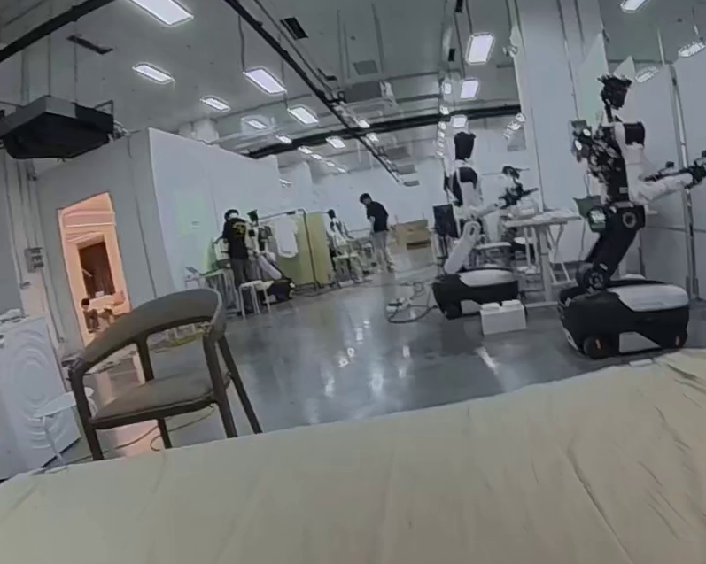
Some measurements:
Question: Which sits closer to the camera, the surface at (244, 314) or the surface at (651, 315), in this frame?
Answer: The surface at (651, 315) is closer.

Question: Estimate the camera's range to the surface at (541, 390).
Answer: Somewhere near 0.9 m.

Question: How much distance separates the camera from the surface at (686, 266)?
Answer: That's 3.1 m.

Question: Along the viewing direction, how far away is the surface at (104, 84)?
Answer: Close to 7.2 m.

